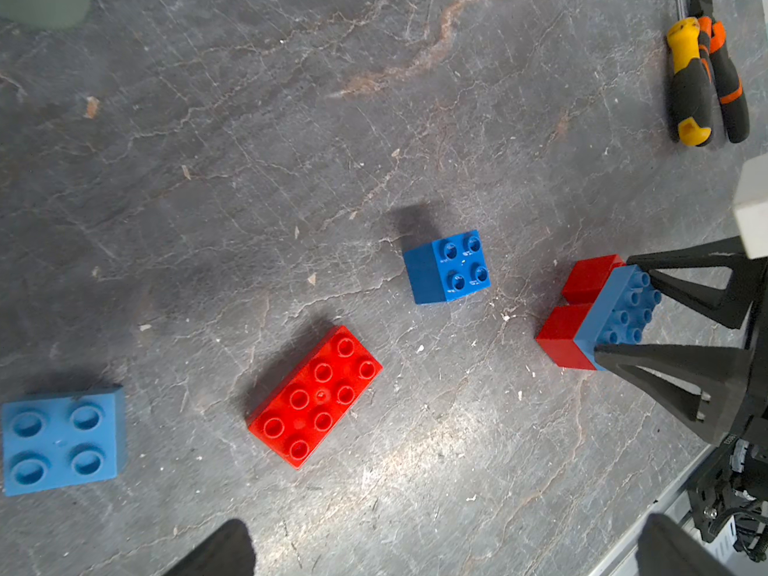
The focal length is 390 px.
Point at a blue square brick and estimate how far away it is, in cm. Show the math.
Location: (448, 266)
Edges: (410, 280), (485, 260)
Size in the image = √((485 - 410)² + (280 - 260)²) = 78 px
Physical size ≈ 4.7 cm
Distance from the camera = focal length × physical size / size in the image = 390 × 4.7 / 78 = 23.5 cm
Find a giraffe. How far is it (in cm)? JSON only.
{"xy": [563, 339], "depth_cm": 27.3}
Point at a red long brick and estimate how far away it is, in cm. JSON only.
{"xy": [316, 396], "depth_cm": 19.7}
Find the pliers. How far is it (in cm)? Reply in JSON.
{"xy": [725, 100], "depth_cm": 43.4}
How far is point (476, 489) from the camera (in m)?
0.268
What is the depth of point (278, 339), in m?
0.206
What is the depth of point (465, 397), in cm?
26.5
